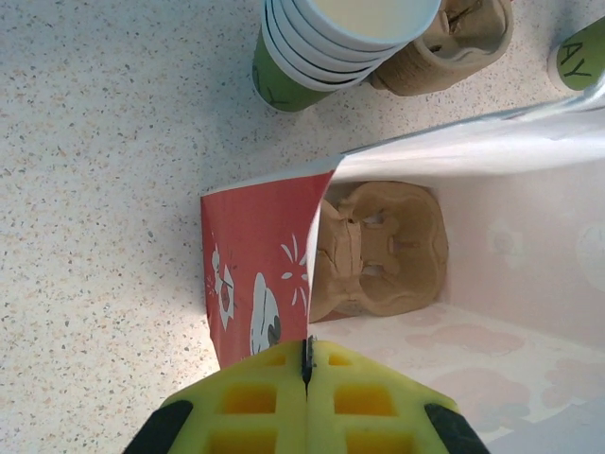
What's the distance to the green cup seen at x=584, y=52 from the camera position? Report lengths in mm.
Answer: ~411 mm
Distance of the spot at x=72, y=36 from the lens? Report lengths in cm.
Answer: ~29 cm
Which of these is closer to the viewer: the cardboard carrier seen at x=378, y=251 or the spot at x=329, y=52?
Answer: the spot at x=329, y=52
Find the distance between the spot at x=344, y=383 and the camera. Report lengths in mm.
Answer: ~69 mm
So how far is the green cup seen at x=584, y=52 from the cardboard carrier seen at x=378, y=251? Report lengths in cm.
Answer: ~33 cm
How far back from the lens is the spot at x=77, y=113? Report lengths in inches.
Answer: ~12 in
